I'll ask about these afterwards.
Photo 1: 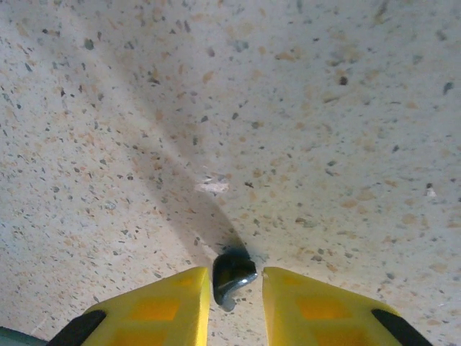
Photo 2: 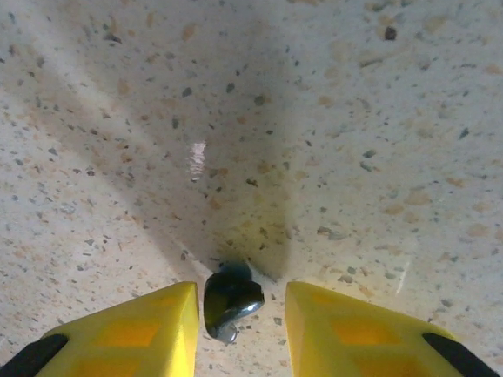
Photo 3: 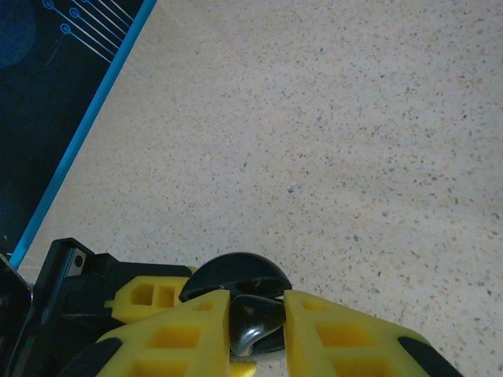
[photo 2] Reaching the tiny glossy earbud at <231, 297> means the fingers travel 0.3 cm left, 0.3 cm up and 0.3 cm back.
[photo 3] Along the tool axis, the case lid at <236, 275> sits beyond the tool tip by 2.4 cm.
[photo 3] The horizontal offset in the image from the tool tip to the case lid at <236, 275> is 0.8 cm left.
